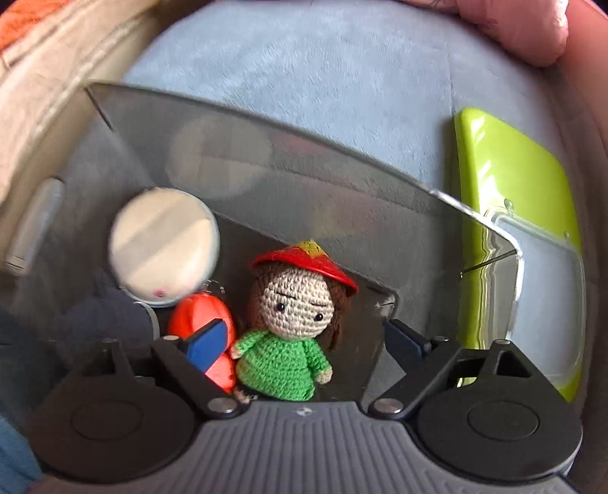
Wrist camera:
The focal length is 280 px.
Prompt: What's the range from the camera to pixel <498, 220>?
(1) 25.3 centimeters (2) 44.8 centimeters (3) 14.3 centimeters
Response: (1) 25.3 centimeters

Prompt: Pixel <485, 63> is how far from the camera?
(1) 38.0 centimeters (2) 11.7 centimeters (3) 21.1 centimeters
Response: (1) 38.0 centimeters

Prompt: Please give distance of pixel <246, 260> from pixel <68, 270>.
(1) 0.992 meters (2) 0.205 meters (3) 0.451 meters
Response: (2) 0.205 meters

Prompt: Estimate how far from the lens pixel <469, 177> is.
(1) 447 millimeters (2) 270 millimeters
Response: (2) 270 millimeters

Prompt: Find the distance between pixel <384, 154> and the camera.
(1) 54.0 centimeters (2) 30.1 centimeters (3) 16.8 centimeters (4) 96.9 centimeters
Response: (2) 30.1 centimeters

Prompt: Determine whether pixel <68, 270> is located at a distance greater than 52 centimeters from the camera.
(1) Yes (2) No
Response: (2) No

